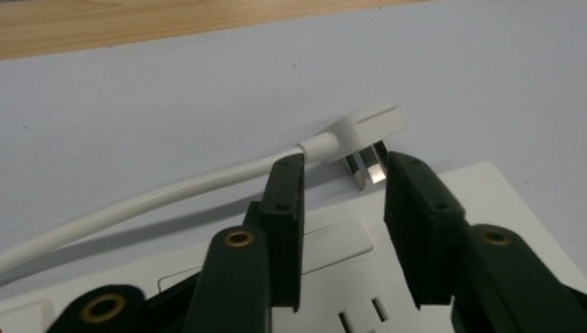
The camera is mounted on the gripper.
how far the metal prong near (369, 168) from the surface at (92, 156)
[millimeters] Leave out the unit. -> 130
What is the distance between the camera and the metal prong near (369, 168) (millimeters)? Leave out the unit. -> 163
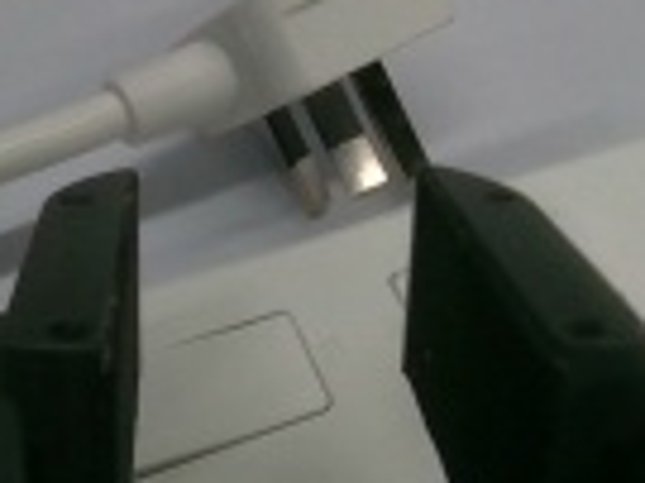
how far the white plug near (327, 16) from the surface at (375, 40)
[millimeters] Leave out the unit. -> 8
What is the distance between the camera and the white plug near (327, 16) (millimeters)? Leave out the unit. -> 147
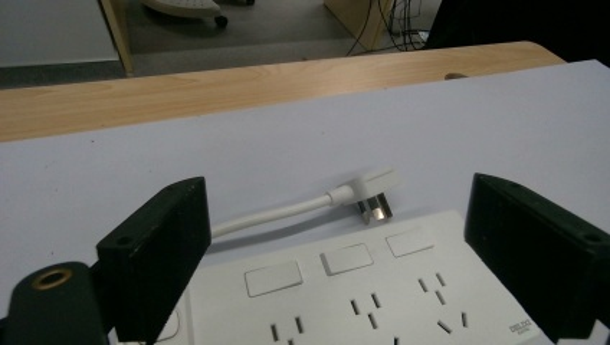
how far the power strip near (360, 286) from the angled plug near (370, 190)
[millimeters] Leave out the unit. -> 64
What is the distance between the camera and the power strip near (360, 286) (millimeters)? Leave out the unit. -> 173
